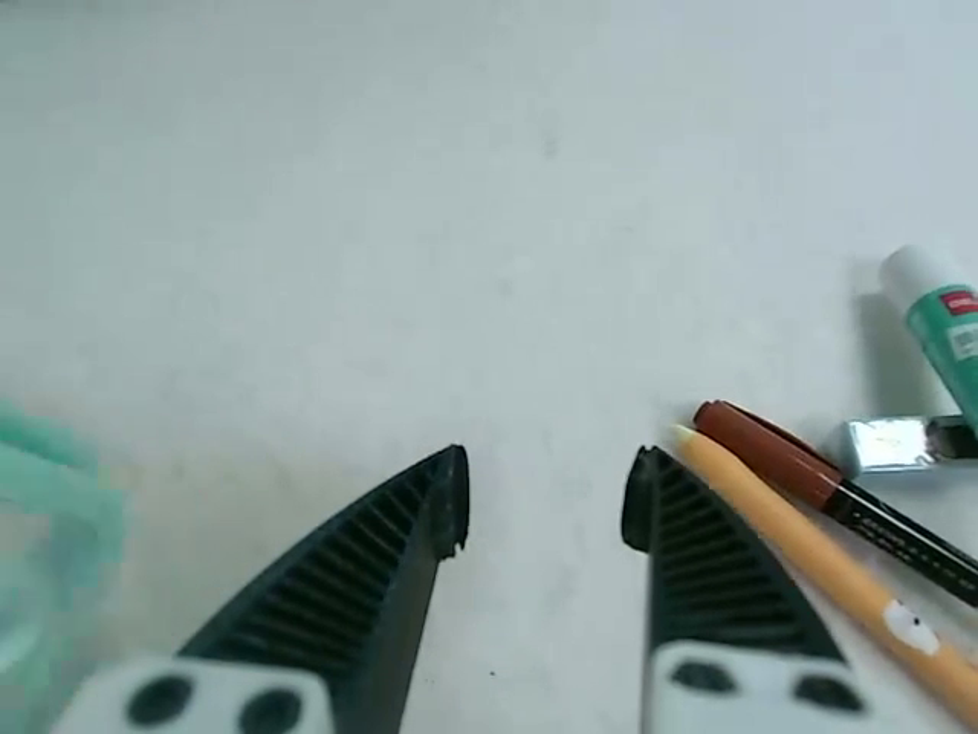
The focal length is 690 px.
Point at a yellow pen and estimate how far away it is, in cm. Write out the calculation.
Location: (809, 558)
Opposite edges: (818, 587), (849, 553)
Span in pixels = sqrt((849 - 818)**2 + (587 - 553)**2) = 46 px
Real span ~ 1.2 cm
Distance from the camera = focal length * real span / span in pixels = 690 * 1.2 / 46 = 18.0 cm
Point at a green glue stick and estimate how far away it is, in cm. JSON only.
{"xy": [942, 323], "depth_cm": 18.5}
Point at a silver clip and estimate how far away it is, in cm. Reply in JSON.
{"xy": [894, 445], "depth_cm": 18.6}
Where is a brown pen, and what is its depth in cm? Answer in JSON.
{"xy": [787, 457], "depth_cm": 18.8}
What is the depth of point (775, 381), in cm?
22.6
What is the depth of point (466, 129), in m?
0.291
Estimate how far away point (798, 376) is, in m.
0.226
